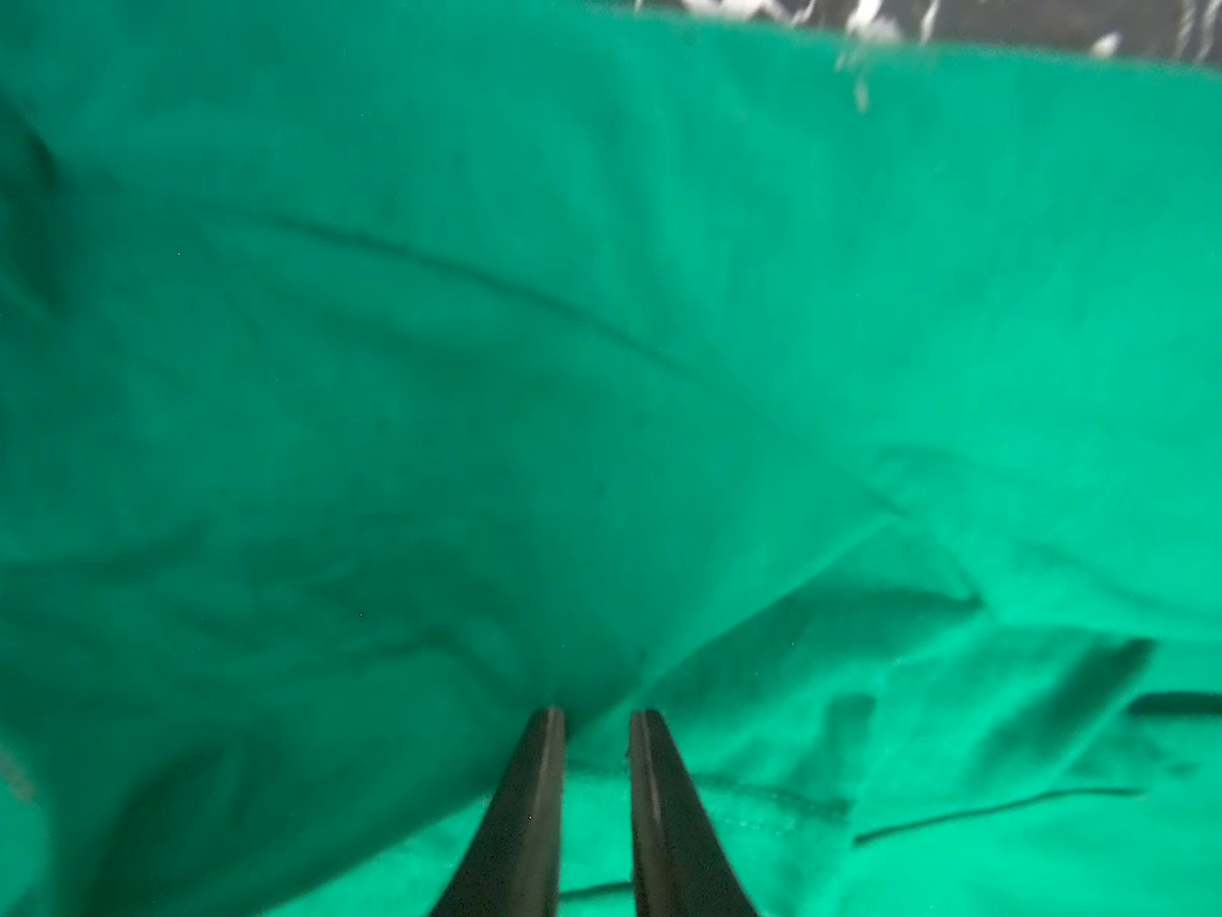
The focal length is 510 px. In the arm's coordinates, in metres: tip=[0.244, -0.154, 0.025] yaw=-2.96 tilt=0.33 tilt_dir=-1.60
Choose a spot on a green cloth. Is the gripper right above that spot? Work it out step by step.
Green cloth: pixel (461, 364)
Going straight down, the gripper lands at: (600, 703)
Error right in the picture ≈ -0.026 m
Error up in the picture ≈ 0.065 m
Picture right, in the arm's axes = (cos(yaw), sin(yaw)) = (cos(-2.96), sin(-2.96)) = (-0.984, -0.181)
Picture up, in the arm's axes = (-sin(yaw), cos(yaw)) = (0.181, -0.984)
Move = error right · picture right + error up · picture up = -0.026 · (-0.984, -0.181) + 0.065 · (0.181, -0.984) = (0.037, -0.059) m
New position = tip + move = (0.244, -0.154) + (0.037, -0.059) = (0.281, -0.213) m
Length of the move = √(0.037² + (-0.059)²) = 0.070 m
Lined up (within 0.02 m)? 0.070 ≥ 0.02, so no
